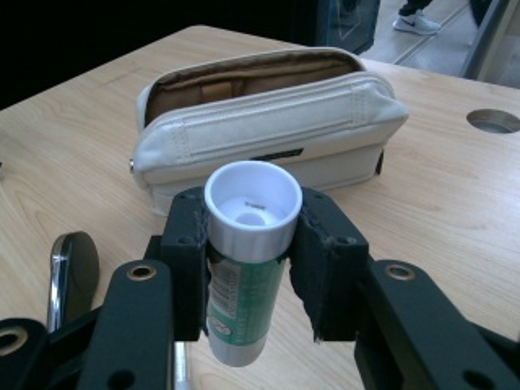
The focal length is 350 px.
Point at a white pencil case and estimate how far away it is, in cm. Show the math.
Position in the image: (291, 108)
Endpoints: (135, 146), (400, 103)
Size in pixels = sqrt((400 - 135)^2 + (146 - 103)^2) = 268 px
Physical size ≈ 18.7 cm
Distance = focal length * physical size / size in pixels = 350 * 18.7 / 268 = 24.4 cm
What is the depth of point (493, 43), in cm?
133.0
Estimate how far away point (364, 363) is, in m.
0.07
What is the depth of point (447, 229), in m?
0.28
